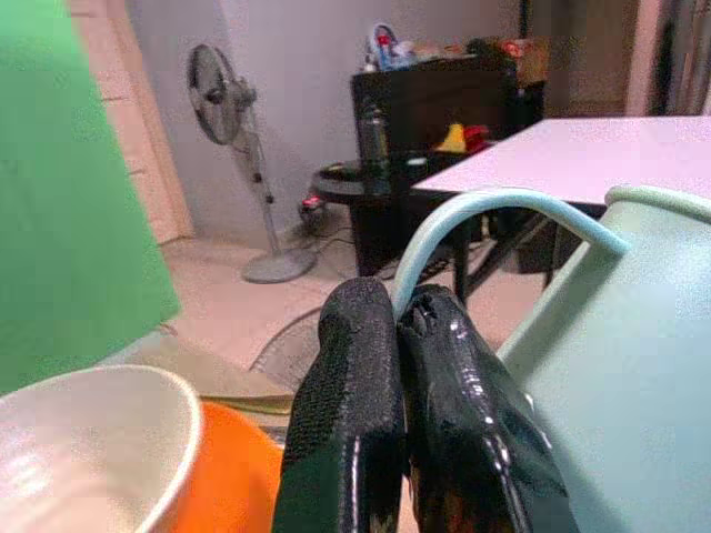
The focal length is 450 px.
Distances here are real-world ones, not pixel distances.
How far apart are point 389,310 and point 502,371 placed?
21 millimetres

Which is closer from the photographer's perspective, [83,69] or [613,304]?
[613,304]

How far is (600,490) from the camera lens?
8.9cm

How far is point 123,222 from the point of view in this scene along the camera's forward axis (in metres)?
0.401

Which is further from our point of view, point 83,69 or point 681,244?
point 83,69

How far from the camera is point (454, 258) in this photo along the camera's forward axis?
815 mm

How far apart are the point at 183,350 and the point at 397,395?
0.405 m

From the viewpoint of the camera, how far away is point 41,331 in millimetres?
367

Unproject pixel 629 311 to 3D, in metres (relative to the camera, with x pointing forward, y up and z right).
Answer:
(0.100, -0.010, 0.060)

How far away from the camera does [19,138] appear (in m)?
0.331

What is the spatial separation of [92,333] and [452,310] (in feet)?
1.344

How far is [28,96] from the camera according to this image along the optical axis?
33.1 centimetres

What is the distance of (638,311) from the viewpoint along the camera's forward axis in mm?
99

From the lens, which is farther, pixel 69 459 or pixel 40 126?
pixel 40 126

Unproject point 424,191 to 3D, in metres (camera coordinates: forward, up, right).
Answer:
(0.778, 0.130, 0.113)

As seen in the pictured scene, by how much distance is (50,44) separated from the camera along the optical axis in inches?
13.23

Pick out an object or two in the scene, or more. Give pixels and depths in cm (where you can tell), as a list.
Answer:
- pedestal fan [222, 90]
- dark cabinet [444, 99]
- white bowl [78, 444]: 23.9 cm
- handle [490, 204]
